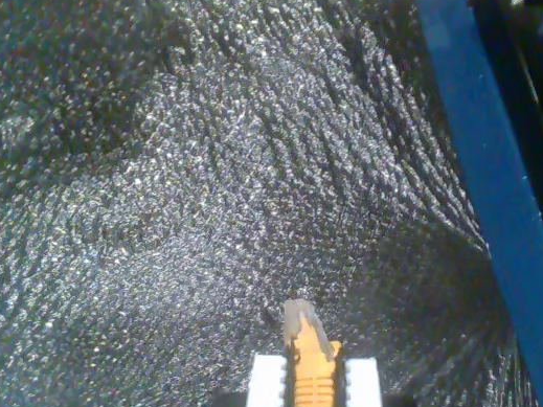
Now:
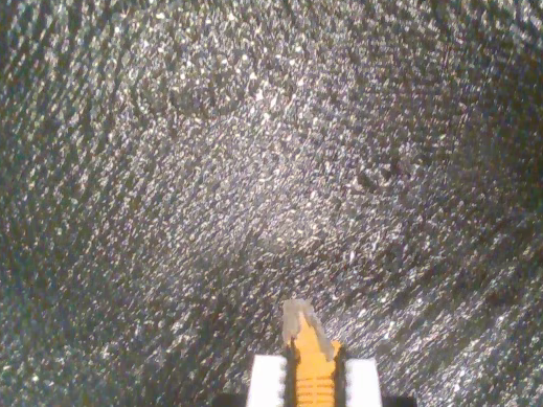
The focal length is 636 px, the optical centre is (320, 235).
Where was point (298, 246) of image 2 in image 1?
[204, 371]
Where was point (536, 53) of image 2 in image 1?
[411, 222]
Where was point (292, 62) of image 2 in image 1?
[214, 209]
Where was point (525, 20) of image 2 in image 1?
[404, 194]
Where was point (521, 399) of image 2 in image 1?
out of view
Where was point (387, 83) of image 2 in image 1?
[292, 234]
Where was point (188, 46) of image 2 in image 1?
[124, 188]
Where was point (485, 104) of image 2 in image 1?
[370, 259]
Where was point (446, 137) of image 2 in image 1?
[336, 284]
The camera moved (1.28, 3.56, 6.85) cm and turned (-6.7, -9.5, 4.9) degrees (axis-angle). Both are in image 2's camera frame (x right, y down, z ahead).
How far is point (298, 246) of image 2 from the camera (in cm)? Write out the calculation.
In image 1: (204, 371)
Lens distortion: small
With the camera's turn undone = (204, 371) rotated by (6.7, 9.5, -4.9) degrees = (320, 298)
Shift in y = 298 − 246 = 52 px
Pixels from centre = 298 − 235 = 63 px
Depth = (focal length × move down − pixels from centre × move ahead) / shift = (636 × 3.56 − 63 × 6.85) / 52 = (2264.16 − 431.55) / 52 = 1832.61 / 52 = 35.2 cm
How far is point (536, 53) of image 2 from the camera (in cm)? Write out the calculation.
In image 1: (411, 222)
Lens distortion: small
With the camera's turn undone = (411, 222) rotated by (6.7, 9.5, -4.9) degrees = (519, 132)
Shift in y = 132 − 53 = 79 px
Pixels from centre = 132 − 235 = -103 px
Depth = (focal length × move down − pixels from centre × move ahead) / shift = (636 × 3.56 − (-103) × 6.85) / 79 = (2264.16 − (-705.55)) / 79 = 2969.71 / 79 = 37.6 cm
